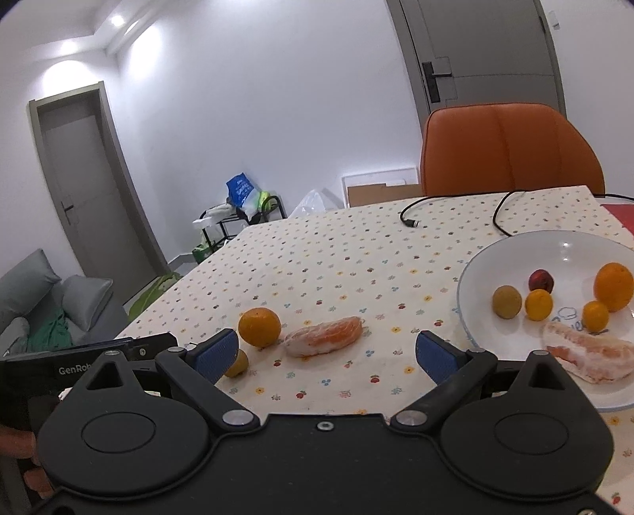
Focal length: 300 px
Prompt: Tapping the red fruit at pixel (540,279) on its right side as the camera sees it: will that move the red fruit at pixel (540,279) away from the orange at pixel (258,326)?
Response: no

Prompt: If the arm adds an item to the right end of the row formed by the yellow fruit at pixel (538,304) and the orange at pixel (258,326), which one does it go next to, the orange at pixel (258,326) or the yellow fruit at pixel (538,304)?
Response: the yellow fruit

